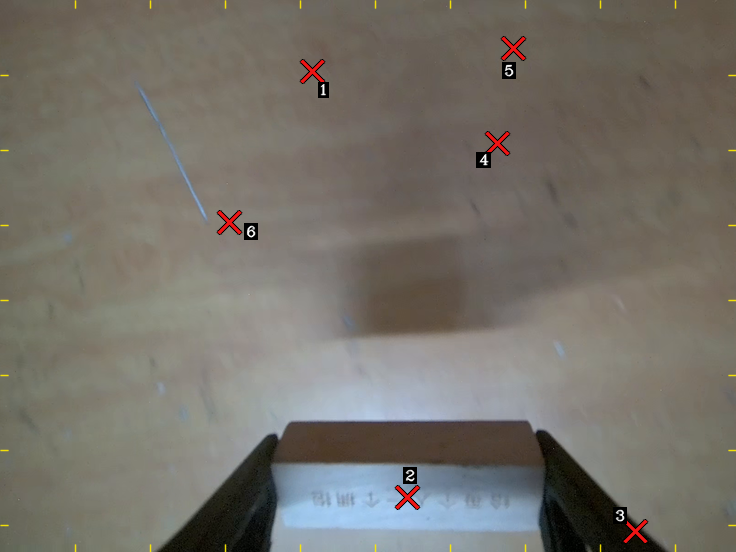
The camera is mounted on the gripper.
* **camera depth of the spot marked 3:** 5.6 centimeters.
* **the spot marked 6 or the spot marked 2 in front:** The spot marked 2.
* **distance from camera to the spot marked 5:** 10.6 centimeters.
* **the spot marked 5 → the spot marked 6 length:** 12.3 centimeters.
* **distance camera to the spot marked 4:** 11.2 centimeters.
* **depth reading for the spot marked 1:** 11.6 centimeters.
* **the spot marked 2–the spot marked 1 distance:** 13.2 centimeters.
